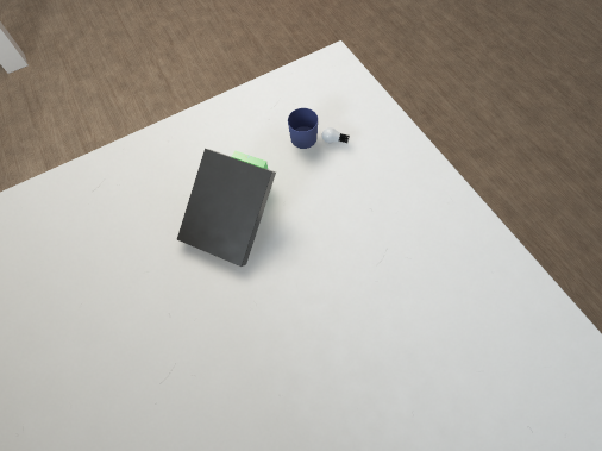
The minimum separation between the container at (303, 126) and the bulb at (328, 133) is 0.9 cm.
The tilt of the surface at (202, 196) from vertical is 58 deg.
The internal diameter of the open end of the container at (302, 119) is 5.3 cm.
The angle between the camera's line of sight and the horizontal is 65 deg.
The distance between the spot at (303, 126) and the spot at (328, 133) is 6.4 cm.
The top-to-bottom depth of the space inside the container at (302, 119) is 5.2 cm.
